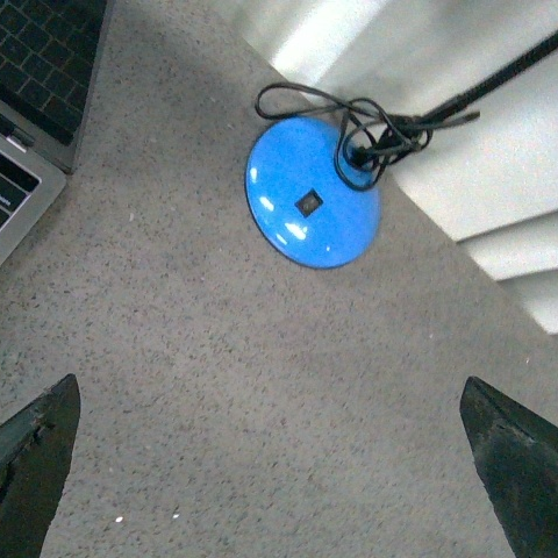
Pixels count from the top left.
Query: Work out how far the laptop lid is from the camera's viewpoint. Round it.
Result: 32 centimetres
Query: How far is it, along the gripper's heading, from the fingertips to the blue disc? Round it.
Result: 28 centimetres
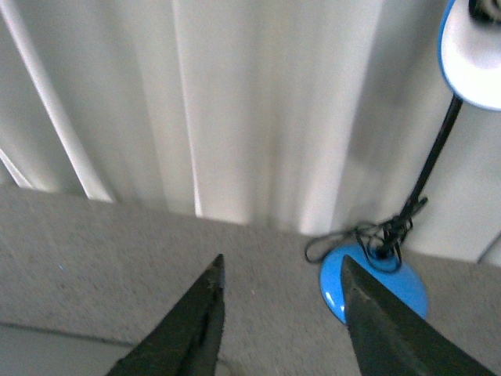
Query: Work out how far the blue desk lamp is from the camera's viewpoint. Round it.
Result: 20 centimetres
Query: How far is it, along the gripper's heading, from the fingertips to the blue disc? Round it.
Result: 21 centimetres
